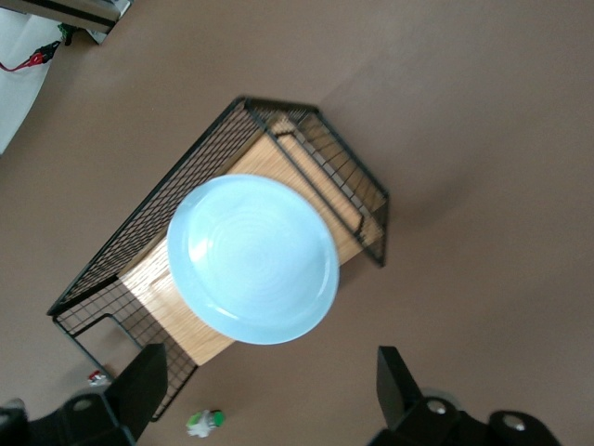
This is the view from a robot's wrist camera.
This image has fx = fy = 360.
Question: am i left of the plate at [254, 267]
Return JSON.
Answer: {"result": false}

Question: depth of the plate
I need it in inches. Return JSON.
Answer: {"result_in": 13.2}

